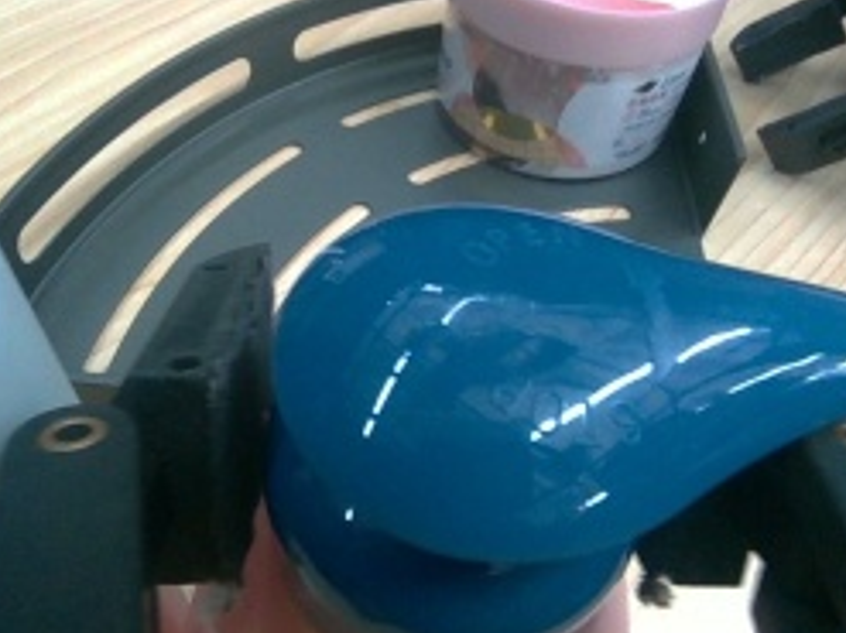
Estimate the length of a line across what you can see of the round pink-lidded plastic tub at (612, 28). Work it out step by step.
Actual size: about 8.3 cm
Edges: (451, 15), (707, 37)
Apparent size = sqrt((707 - 451)^2 + (37 - 15)^2) = 257 px
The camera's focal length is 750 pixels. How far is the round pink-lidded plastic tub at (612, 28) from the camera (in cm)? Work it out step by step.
Depth = focal length * actual size / apparent size = 750 * 8.3 / 257 = 24.2 cm
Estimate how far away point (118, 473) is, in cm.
6.5
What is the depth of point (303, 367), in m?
0.072
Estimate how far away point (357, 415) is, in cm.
6.7
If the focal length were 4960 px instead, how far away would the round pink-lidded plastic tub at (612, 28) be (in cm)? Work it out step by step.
Depth = focal length * actual size / apparent size = 4960 * 8.3 / 257 = 160.2 cm
